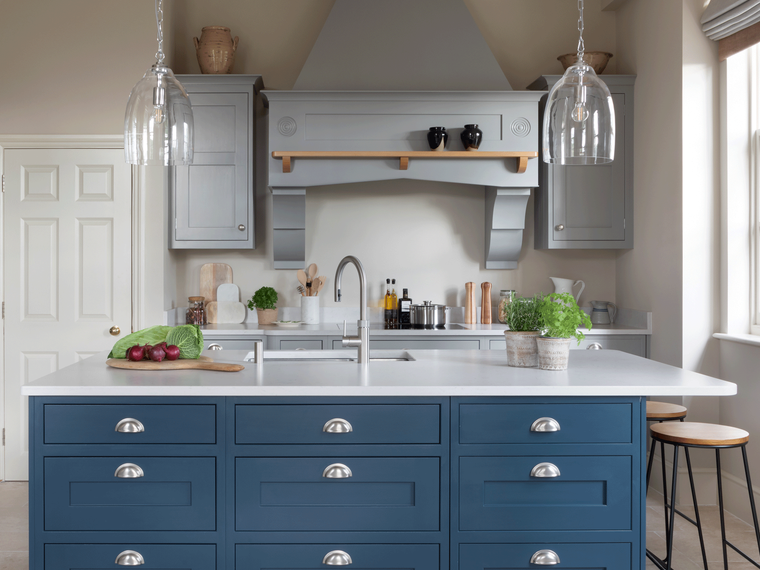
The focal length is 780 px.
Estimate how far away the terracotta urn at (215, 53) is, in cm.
474.2
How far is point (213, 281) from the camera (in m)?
5.109
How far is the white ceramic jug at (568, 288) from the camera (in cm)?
492.6
